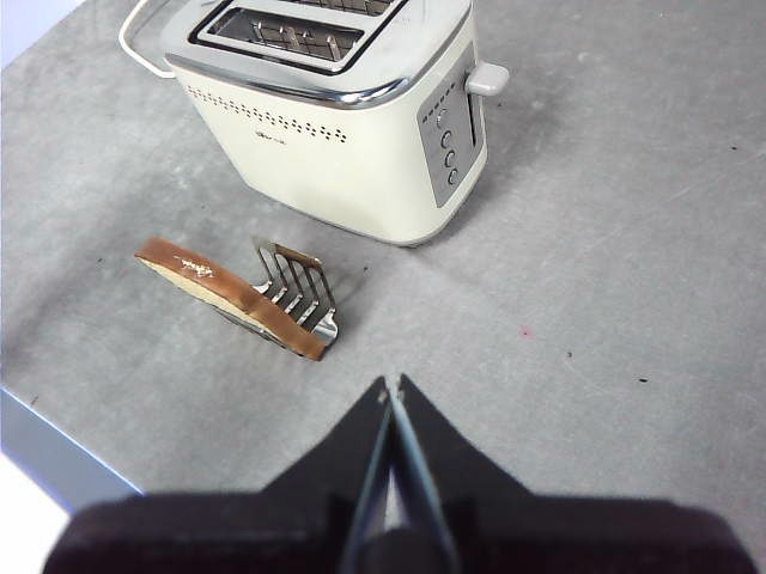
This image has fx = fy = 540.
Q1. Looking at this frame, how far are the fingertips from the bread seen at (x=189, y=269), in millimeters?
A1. 266 millimetres.

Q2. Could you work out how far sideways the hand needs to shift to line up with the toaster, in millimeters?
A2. Left: 34 millimetres.

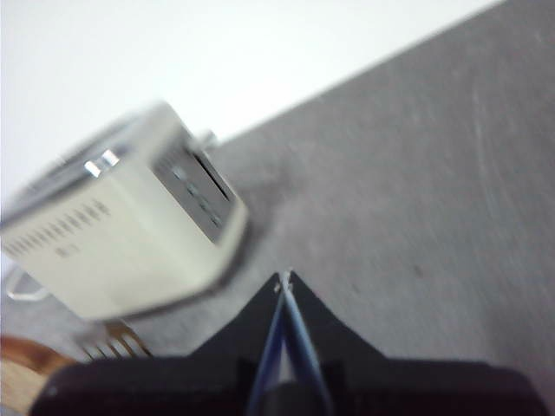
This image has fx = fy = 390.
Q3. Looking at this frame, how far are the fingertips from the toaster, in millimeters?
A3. 288 millimetres.

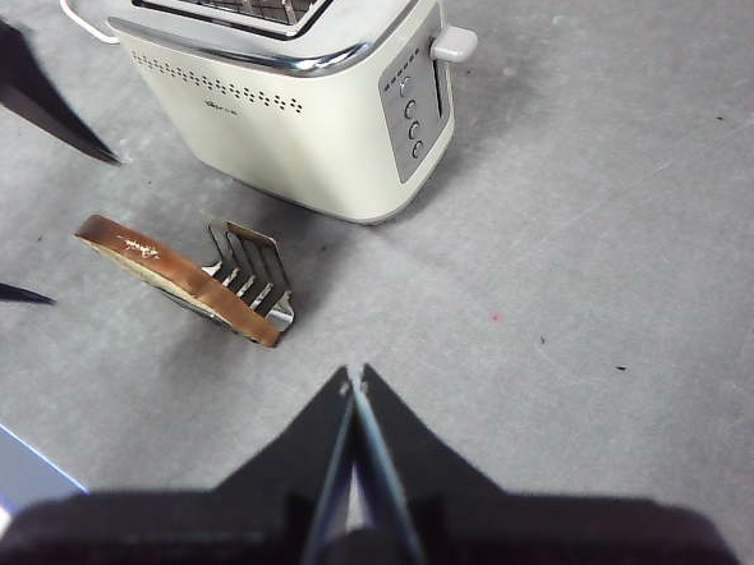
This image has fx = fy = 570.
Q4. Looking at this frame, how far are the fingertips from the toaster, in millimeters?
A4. 279 millimetres.

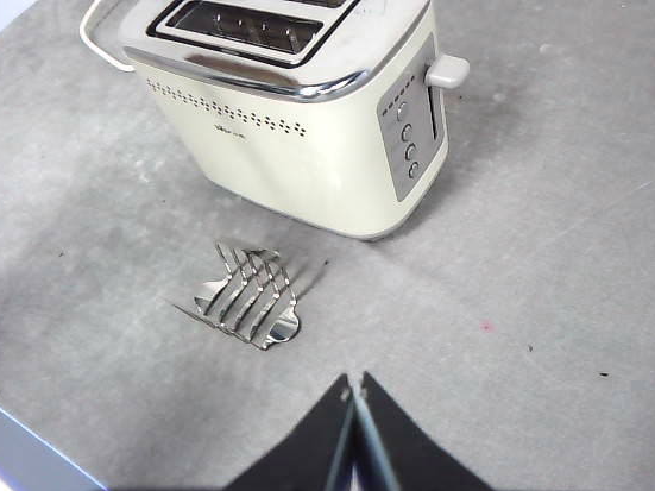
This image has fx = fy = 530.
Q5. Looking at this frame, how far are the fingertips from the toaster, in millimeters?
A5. 276 millimetres.

